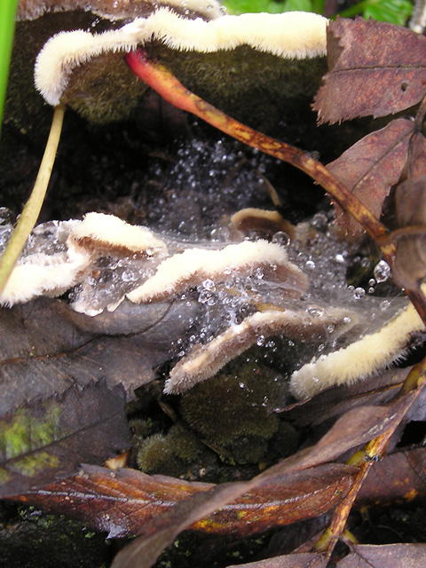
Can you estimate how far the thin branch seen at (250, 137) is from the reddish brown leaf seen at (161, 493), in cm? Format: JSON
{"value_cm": 6.3}

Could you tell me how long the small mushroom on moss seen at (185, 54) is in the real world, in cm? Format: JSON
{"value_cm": 5.0}

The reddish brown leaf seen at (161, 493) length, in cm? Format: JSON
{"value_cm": 5.1}

